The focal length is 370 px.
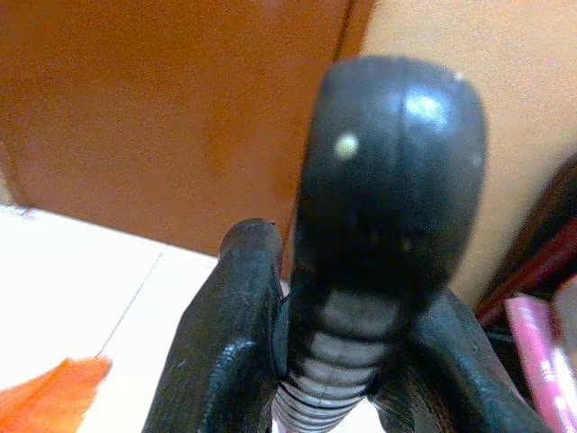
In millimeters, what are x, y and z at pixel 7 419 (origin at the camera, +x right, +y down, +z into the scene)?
(-537, 397, 694)

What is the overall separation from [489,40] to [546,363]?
0.543m

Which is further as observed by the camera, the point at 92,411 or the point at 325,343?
the point at 92,411

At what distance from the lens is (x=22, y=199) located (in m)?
1.076

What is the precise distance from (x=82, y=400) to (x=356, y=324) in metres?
0.878

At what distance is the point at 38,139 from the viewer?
91.8 cm

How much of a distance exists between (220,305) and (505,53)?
2.257 ft

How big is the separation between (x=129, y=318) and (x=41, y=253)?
0.332 metres

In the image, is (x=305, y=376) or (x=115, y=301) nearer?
(x=305, y=376)

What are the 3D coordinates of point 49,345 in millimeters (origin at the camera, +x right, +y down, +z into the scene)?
(-534, 301, 805)

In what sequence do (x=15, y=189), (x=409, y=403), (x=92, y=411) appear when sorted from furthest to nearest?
(x=15, y=189)
(x=92, y=411)
(x=409, y=403)

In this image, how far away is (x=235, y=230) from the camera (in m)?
0.087

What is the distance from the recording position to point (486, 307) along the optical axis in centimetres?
84.4

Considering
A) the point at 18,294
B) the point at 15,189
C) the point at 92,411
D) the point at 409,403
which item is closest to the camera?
the point at 409,403

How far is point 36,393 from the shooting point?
28.72 inches

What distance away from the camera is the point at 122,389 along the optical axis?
765 millimetres

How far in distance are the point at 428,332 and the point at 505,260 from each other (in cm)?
93.0

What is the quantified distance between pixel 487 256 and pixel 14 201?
130.7 cm

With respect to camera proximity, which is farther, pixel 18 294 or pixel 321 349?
pixel 18 294

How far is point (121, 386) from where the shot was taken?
769mm

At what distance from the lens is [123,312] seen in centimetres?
88.2

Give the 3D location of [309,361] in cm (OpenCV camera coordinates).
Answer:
(0.4, 2.7, 6.6)

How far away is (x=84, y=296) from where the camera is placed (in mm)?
899
